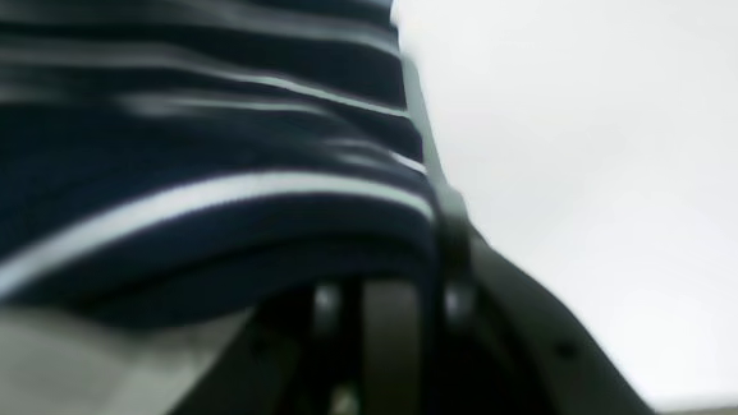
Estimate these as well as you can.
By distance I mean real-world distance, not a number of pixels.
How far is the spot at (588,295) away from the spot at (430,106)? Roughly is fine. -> 8 centimeters
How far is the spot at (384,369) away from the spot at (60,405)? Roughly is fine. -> 20 centimeters
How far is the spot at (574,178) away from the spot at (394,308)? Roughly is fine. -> 14 centimeters
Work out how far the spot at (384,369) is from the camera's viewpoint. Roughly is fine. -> 9 centimeters
